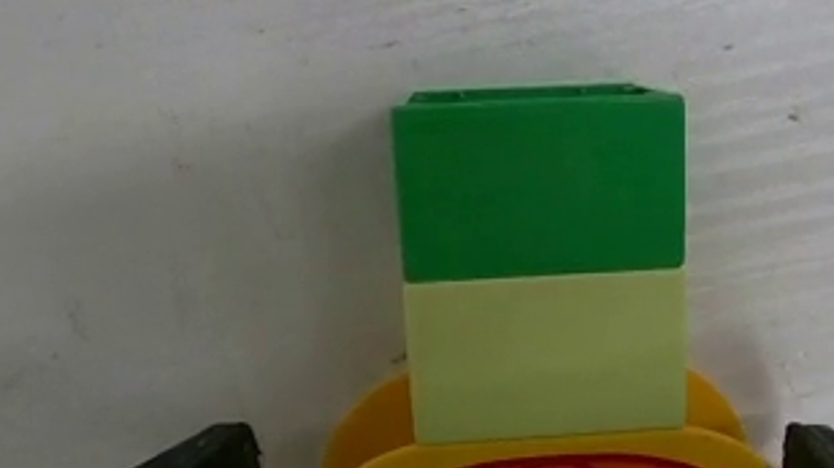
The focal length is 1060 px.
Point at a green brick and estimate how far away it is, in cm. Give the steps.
Position in the image: (526, 179)
Opposite edges: (398, 188), (684, 175)
Apparent size = sqrt((684 - 398)^2 + (188 - 175)^2) = 286 px
True size ≈ 3.2 cm
Depth = focal length * true size / apparent size = 1060 * 3.2 / 286 = 11.9 cm
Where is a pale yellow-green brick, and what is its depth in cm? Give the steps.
Position in the image: (532, 355)
Opposite edges: (411, 364), (687, 347)
Apparent size = sqrt((687 - 411)^2 + (364 - 347)^2) = 277 px
True size ≈ 3.2 cm
Depth = focal length * true size / apparent size = 1060 * 3.2 / 277 = 12.2 cm
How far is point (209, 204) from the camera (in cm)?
14.3
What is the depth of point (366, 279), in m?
0.15
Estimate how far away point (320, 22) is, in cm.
13.9
